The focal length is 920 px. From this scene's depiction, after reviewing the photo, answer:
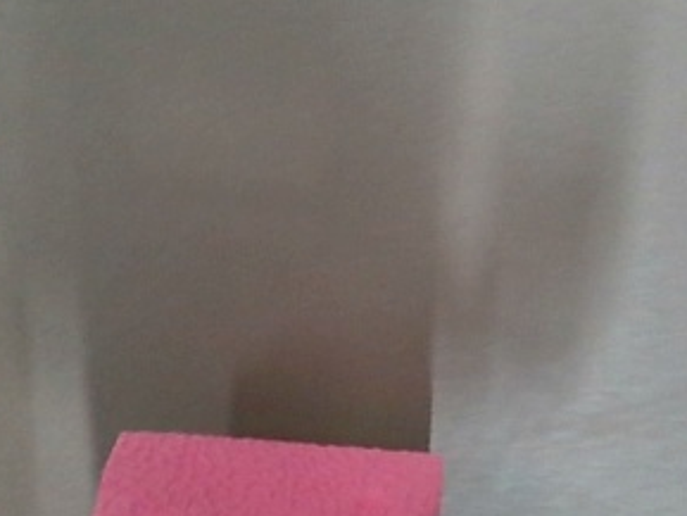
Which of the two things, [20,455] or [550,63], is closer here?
[550,63]

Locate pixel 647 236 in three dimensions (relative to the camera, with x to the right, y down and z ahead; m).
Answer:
(0.055, -0.004, 0.167)

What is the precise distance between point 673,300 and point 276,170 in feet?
0.250

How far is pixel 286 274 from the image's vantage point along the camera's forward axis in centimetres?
17.4

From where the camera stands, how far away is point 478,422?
179 mm

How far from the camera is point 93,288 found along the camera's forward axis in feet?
0.586

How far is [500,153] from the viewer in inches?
6.51

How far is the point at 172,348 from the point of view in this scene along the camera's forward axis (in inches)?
7.10

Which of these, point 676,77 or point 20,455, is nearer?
point 676,77

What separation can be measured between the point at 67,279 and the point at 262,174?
0.145 feet

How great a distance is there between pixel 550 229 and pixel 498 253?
0.010m

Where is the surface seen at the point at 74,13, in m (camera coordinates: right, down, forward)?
(-0.049, -0.044, 0.166)

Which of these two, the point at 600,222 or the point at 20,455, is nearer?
the point at 600,222

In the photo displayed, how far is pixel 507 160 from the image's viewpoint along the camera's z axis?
165mm

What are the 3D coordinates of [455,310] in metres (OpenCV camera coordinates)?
(0.021, 0.010, 0.173)

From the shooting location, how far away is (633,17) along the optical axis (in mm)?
158

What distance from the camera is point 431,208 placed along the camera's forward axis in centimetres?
16.9

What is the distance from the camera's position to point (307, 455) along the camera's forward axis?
0.511ft

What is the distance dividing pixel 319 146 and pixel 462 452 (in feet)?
0.216
